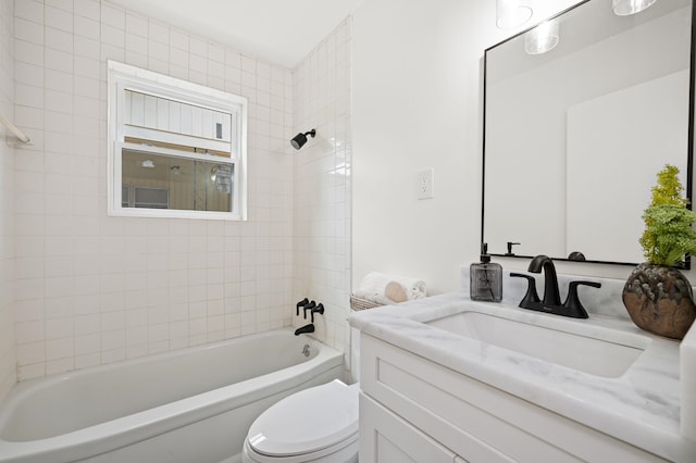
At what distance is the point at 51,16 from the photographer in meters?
1.68

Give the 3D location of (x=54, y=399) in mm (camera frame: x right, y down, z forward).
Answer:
(-1549, 888, 1610)

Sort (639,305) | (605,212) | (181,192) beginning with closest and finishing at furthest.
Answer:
(639,305) → (605,212) → (181,192)

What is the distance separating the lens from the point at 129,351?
1.89m

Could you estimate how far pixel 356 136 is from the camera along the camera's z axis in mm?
1838

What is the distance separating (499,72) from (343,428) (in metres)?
1.44

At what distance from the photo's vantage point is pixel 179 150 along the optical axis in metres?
2.16

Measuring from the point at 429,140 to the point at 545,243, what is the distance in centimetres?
65

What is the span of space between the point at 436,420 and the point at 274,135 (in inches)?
91.0

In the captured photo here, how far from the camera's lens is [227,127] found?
2.35 metres

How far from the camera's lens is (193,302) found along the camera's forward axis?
6.89 feet

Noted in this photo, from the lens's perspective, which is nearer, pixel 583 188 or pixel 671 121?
pixel 671 121

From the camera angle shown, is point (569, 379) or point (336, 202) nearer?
point (569, 379)

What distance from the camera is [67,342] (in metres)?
1.73

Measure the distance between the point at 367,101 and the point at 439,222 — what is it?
879 mm

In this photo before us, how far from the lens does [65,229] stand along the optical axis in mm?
1723

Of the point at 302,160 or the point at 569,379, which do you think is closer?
the point at 569,379

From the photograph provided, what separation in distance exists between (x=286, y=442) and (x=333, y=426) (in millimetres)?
181

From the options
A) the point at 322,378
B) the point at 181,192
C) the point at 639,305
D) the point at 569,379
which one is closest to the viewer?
the point at 569,379

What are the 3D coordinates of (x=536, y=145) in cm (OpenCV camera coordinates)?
(64, -29, 104)

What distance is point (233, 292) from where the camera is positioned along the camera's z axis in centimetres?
226

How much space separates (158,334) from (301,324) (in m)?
0.97

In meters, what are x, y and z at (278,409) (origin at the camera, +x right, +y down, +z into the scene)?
(-0.28, 0.73, 1.24)
